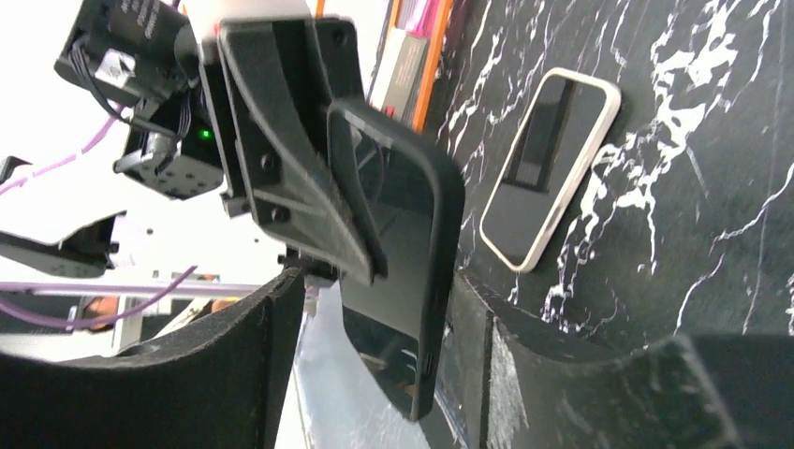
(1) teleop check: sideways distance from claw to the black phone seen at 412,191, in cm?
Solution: 1.3 cm to the right
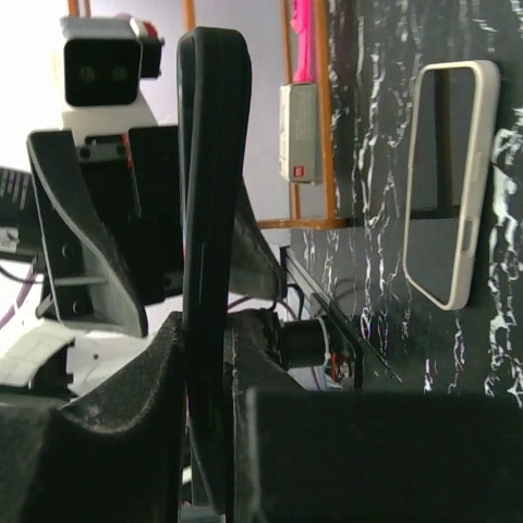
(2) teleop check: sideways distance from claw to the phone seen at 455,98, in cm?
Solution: 14.1 cm to the right
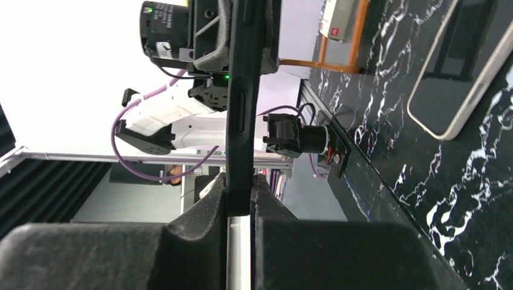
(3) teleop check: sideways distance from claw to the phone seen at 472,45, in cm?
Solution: 20.1 cm to the right
